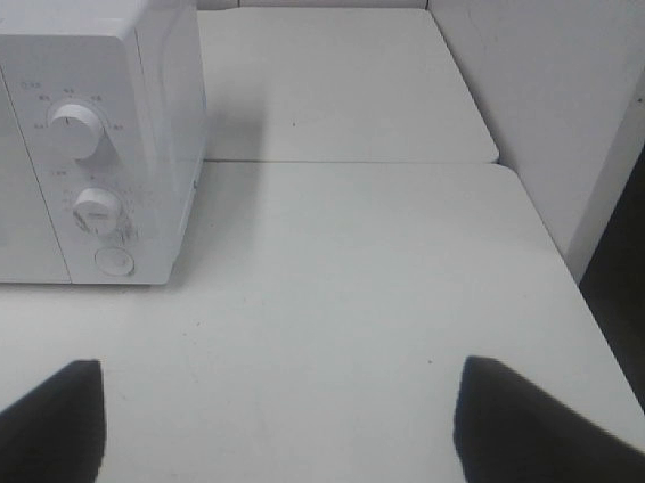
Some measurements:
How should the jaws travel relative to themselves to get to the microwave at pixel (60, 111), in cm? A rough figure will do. Left 15 centimetres, then up 2 centimetres, then forward 33 centimetres
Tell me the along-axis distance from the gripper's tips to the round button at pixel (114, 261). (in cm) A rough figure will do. 39 centimetres
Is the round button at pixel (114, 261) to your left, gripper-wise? Yep
